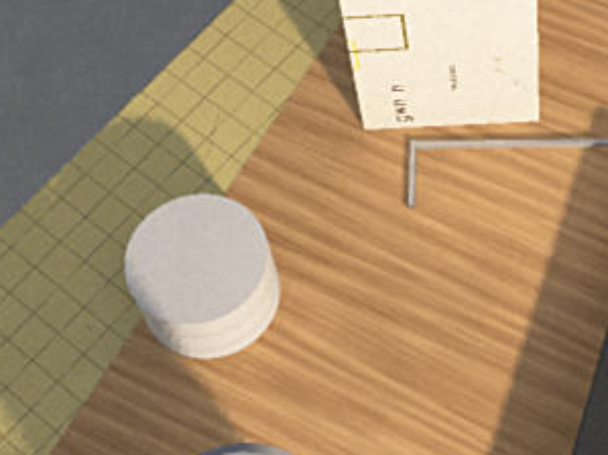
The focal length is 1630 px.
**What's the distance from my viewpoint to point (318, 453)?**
0.570 m.

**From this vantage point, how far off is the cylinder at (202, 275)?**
0.575 m.

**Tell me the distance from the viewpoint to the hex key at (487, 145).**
0.615 m.

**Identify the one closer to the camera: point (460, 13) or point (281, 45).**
Point (460, 13).

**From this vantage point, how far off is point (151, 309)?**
0.571 m.

